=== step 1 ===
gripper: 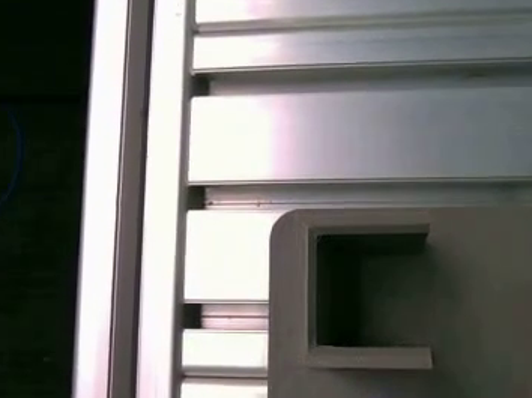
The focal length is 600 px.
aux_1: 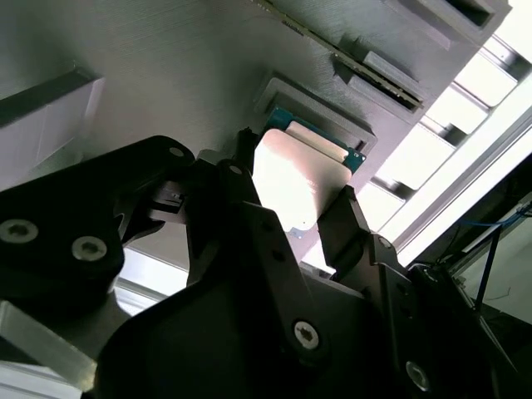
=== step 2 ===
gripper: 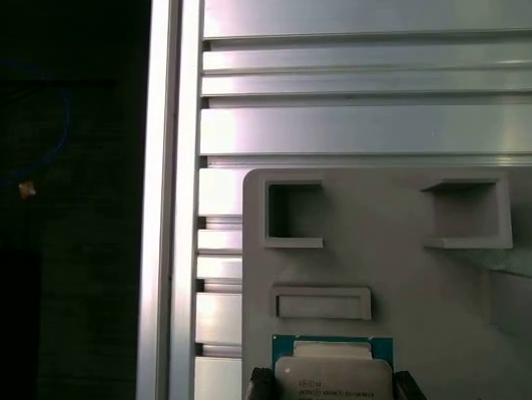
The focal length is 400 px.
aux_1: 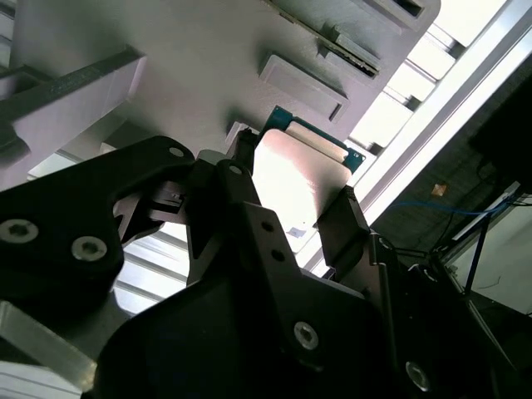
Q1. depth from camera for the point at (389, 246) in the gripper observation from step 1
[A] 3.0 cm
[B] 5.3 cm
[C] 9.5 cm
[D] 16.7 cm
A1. D

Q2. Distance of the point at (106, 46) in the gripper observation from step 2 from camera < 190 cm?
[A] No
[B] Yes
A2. B

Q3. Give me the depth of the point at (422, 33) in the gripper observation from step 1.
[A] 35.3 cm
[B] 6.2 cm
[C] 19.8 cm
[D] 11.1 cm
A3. C

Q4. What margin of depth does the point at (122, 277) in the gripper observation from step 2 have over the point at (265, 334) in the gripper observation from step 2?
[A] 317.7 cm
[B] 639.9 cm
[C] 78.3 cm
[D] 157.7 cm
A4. C

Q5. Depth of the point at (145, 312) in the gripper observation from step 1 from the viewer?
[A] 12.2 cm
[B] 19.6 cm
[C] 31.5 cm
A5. B

